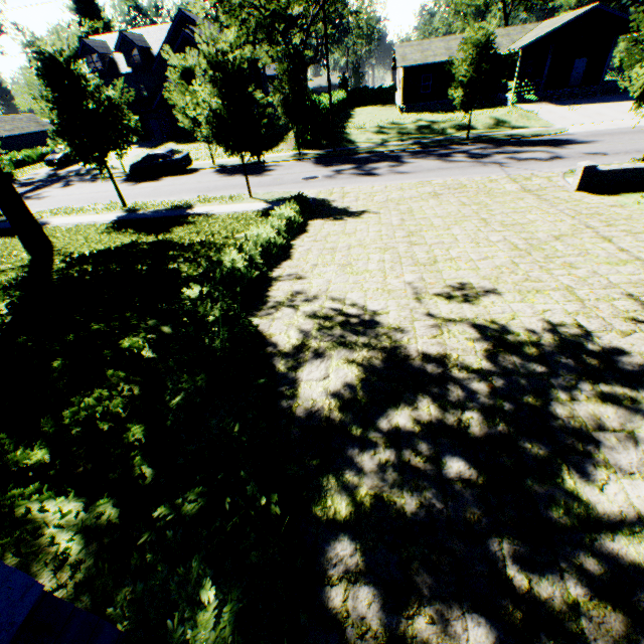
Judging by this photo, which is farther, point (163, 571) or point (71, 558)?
point (71, 558)

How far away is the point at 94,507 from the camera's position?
113 inches

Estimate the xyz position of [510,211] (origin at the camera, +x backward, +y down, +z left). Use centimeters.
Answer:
(-1029, -352, -603)

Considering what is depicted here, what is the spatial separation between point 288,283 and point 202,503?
4969 millimetres

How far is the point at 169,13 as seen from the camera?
7188 centimetres

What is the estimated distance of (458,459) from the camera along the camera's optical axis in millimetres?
3211

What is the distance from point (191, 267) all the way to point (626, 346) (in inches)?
299

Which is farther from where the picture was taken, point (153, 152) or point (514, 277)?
point (153, 152)

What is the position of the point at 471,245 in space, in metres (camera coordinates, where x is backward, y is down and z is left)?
(-7.95, -1.90, -3.69)

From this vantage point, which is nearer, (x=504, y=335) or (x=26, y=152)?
(x=504, y=335)

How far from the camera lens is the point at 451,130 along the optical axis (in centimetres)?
2678

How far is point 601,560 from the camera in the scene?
2453 millimetres

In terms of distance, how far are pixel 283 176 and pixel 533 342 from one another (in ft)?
61.3

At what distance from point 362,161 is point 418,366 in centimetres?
2005

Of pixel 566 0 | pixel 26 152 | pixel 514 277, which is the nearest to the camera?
pixel 514 277

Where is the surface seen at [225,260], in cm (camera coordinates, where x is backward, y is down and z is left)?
(-682, -131, 204)

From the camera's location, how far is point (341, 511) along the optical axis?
115 inches

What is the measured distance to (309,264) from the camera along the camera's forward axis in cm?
786

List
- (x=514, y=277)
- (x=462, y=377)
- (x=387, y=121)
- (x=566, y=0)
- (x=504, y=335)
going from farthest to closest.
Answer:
(x=566, y=0)
(x=387, y=121)
(x=514, y=277)
(x=504, y=335)
(x=462, y=377)

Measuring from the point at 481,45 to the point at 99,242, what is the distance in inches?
907

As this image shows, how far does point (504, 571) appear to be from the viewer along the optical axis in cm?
246

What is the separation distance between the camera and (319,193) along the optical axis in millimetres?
15492

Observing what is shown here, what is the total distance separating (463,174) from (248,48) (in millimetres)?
23887
